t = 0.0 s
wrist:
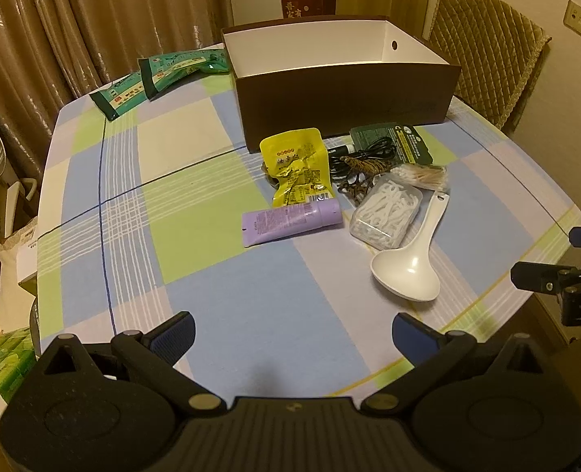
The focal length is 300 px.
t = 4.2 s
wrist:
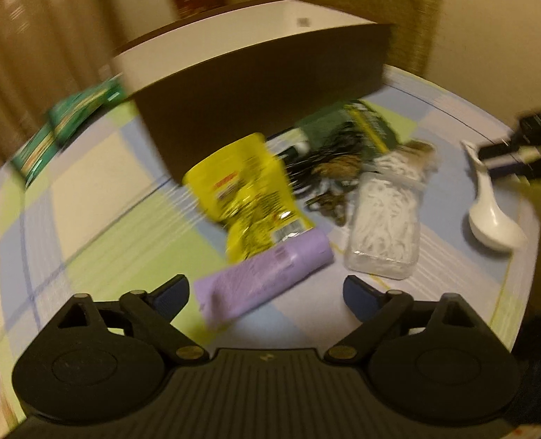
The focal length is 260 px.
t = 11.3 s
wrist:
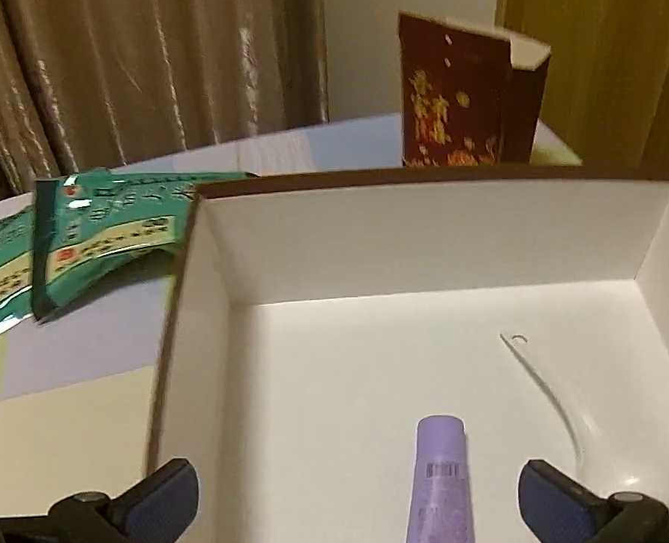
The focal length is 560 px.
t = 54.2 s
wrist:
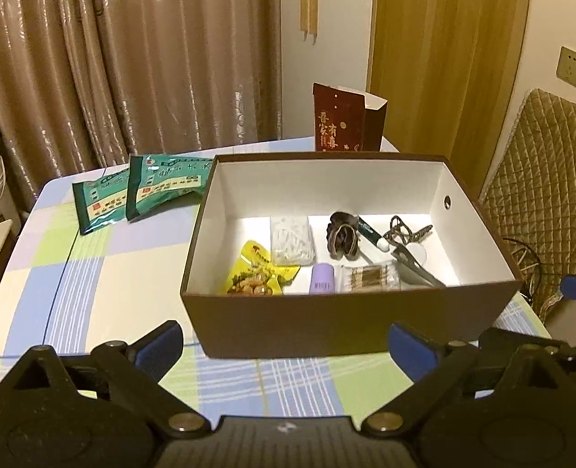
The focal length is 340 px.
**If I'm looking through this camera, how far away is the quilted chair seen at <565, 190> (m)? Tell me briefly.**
Approximately 0.62 meters.

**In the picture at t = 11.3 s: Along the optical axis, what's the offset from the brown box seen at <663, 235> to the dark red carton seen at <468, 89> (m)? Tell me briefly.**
0.06 meters behind.

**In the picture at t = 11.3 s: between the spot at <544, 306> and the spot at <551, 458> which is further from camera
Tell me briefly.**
Farther: the spot at <544, 306>

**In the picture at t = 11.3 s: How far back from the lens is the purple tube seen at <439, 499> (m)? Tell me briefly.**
Maybe 0.28 meters.

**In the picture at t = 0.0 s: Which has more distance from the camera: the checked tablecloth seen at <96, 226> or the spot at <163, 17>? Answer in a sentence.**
The spot at <163, 17> is further.

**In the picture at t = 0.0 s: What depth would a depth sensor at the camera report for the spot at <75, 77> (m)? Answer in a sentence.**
Its depth is about 1.03 meters.

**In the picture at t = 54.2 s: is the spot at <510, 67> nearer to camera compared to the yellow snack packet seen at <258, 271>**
No

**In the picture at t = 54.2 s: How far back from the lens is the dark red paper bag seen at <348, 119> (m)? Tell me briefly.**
About 0.53 meters.

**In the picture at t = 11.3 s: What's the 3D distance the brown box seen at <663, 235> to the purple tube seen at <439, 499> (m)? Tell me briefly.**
0.26 meters

